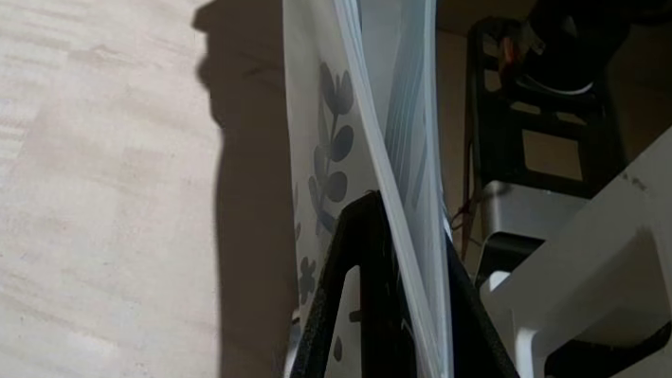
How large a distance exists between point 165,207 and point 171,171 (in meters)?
0.019

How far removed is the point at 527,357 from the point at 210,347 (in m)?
0.242

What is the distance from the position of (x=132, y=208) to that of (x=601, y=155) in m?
0.467

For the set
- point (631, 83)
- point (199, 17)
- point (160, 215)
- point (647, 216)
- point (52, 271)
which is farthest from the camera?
point (631, 83)

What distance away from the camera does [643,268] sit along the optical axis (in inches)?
12.78

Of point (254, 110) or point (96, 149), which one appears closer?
point (96, 149)

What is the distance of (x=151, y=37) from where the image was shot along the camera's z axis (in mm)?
325

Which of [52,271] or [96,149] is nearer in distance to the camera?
[52,271]

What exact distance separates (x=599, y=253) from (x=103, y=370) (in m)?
0.258

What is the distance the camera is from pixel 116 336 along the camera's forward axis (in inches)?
9.17

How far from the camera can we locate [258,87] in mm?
326

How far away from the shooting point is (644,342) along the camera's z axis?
45.2 centimetres

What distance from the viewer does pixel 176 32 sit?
33.2 cm

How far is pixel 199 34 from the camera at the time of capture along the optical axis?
1.101ft

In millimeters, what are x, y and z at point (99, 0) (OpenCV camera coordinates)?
(-124, -98, 329)

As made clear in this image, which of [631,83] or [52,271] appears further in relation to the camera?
[631,83]

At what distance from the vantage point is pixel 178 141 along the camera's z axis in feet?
0.959

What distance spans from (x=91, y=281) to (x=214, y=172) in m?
0.076

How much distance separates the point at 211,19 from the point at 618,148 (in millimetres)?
424

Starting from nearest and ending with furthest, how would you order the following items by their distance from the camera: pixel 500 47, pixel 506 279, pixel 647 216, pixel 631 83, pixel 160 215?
pixel 160 215 → pixel 647 216 → pixel 506 279 → pixel 500 47 → pixel 631 83

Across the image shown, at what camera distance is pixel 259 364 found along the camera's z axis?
247 mm

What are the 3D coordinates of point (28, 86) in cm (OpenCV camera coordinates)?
(-14.1, -4.7, 28.6)

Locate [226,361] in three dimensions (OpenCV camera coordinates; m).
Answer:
(-0.044, 0.069, 0.241)
